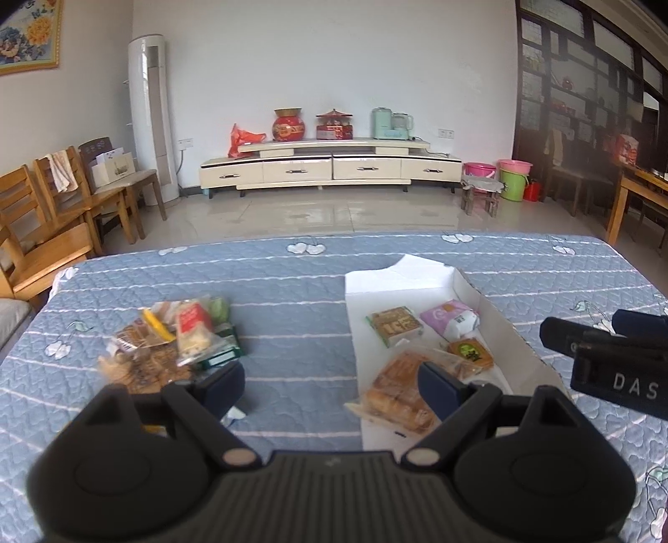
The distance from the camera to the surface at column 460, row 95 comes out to 2.3 m.
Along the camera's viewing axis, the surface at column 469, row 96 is 2.3 m out.
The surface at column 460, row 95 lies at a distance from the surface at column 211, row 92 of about 2.3 m.
